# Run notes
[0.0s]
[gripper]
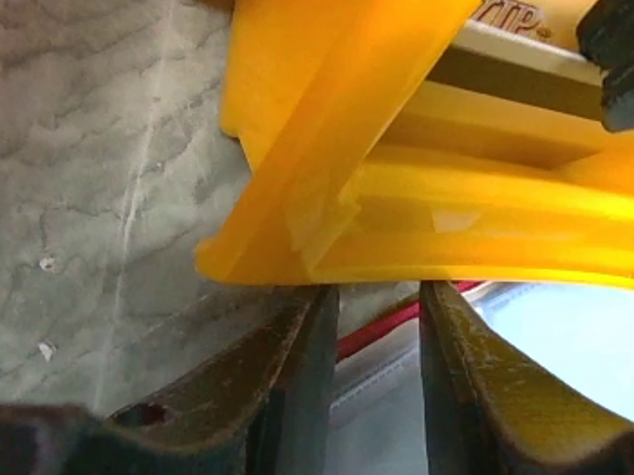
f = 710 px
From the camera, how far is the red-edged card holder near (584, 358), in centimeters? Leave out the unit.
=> 18.5
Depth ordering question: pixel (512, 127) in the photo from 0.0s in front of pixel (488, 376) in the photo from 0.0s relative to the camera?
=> No.
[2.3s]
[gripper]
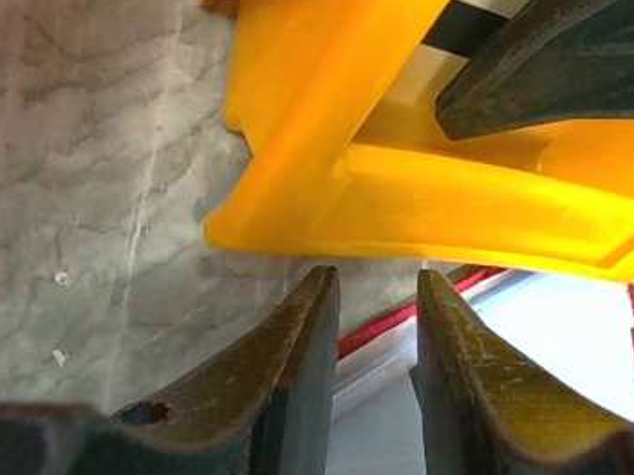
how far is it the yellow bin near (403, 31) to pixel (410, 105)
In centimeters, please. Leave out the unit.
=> 6.5
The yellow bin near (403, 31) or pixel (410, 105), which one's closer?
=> yellow bin near (403, 31)
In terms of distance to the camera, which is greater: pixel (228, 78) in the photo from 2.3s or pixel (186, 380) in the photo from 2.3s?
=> pixel (228, 78) in the photo from 2.3s
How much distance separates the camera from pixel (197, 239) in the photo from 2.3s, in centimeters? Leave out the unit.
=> 15.4
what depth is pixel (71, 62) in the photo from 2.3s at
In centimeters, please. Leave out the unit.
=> 13.8
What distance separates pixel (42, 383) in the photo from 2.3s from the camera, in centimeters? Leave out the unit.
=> 14.1
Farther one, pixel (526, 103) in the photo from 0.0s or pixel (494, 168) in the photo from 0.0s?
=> pixel (526, 103) in the photo from 0.0s
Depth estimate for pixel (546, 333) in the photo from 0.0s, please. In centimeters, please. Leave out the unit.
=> 17.7
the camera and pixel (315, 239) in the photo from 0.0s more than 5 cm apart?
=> Yes.
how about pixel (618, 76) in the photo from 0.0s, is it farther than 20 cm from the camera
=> No.
